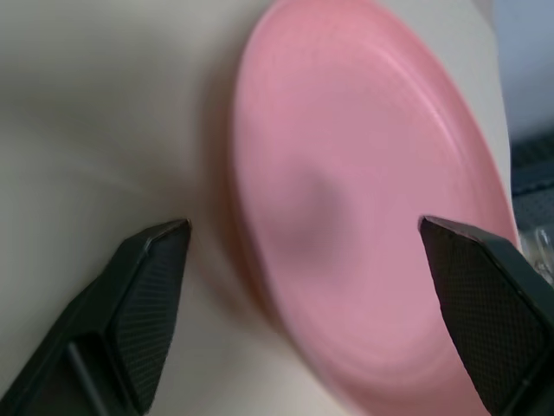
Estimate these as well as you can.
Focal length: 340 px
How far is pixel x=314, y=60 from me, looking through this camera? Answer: around 163 mm
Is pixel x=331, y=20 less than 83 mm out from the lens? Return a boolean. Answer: false
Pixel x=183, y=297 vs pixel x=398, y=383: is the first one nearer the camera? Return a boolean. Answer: true
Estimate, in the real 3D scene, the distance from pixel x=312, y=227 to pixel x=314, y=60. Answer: around 85 mm
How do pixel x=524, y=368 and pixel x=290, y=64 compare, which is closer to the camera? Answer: pixel x=524, y=368
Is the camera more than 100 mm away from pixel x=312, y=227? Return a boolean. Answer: true
